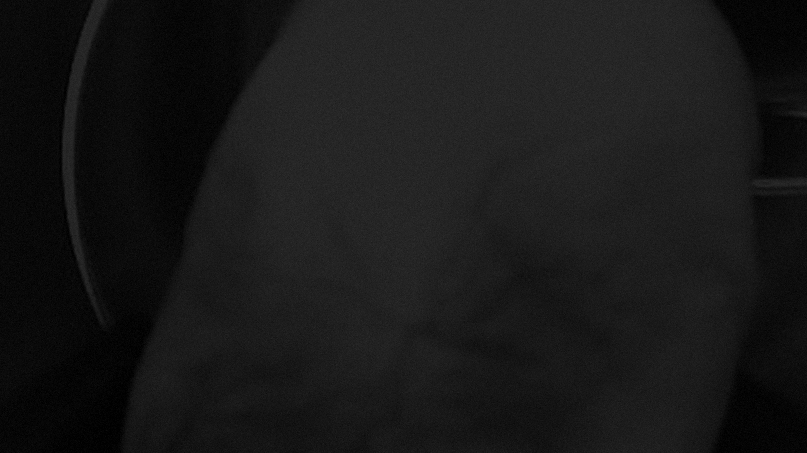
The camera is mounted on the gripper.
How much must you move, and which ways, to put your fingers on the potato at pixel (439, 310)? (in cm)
right: 0.3 cm, then up: 2.9 cm, then back: 3.8 cm
